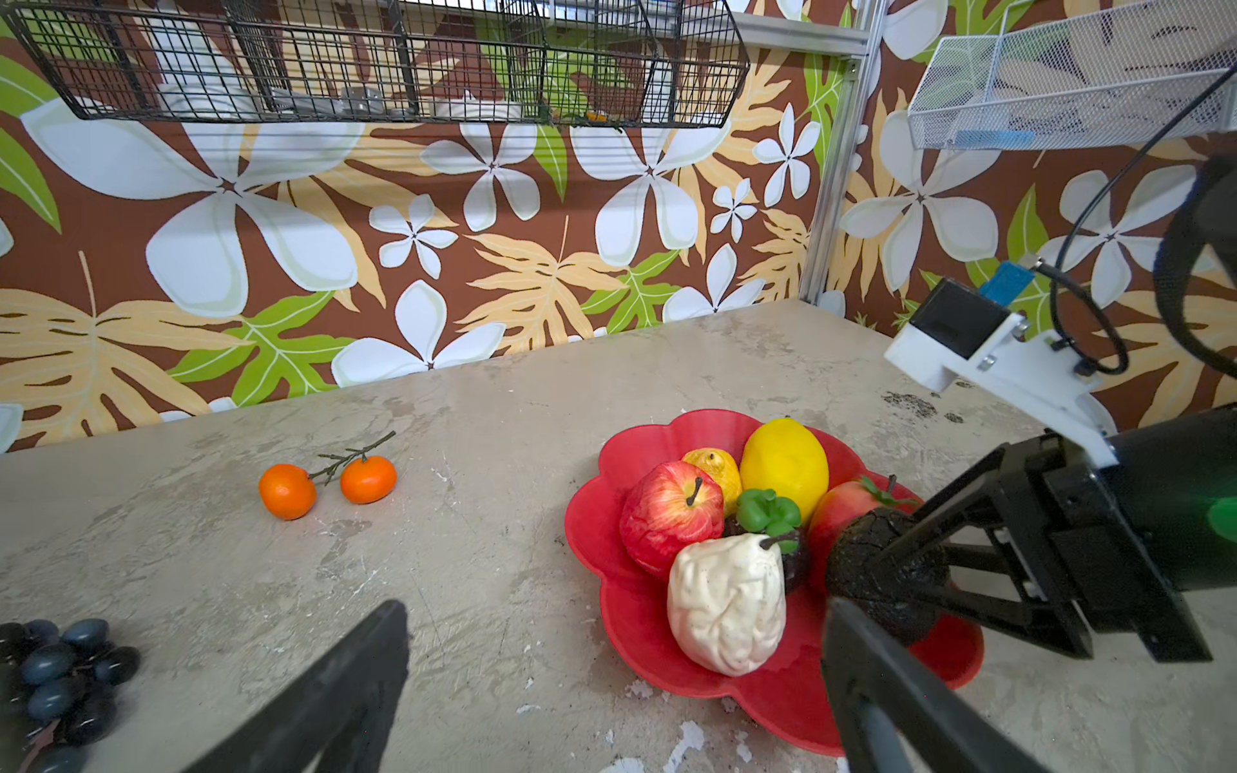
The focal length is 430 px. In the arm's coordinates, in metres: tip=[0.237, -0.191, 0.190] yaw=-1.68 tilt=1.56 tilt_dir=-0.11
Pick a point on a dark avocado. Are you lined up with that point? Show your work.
Dark avocado: at (867, 549)
Spot straight below the gripper: below the picture
Error right in the picture: about 0.143 m
Error up in the picture: about 0.109 m
Picture right, in the arm's axes = (cos(yaw), sin(yaw)) = (cos(-1.68), sin(-1.68)) = (-0.109, -0.994)
Picture up, in the arm's axes = (-sin(yaw), cos(yaw)) = (0.994, -0.109)
Move = error right * picture right + error up * picture up = 0.143 * (-0.109, -0.994) + 0.109 * (0.994, -0.109) = (0.093, -0.154) m
Goal = tip + move = (0.237, -0.191) + (0.093, -0.154) = (0.330, -0.345) m
Length of the move = sqrt(0.093^2 + (-0.154)^2) = 0.180 m
Lined up (within 0.02 m)? 0.180 >= 0.02, so no
